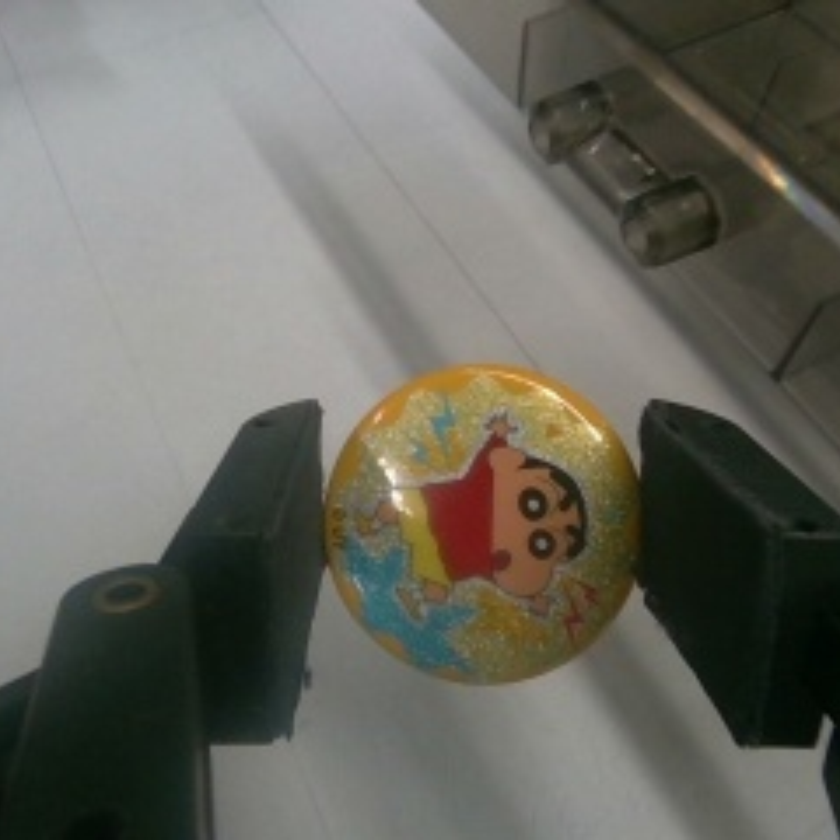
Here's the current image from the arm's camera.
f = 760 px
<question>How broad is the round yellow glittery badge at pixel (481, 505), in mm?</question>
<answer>About 36 mm, judging by the image.</answer>
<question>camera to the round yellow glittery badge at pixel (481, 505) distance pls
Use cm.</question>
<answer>That's 8.6 cm.</answer>
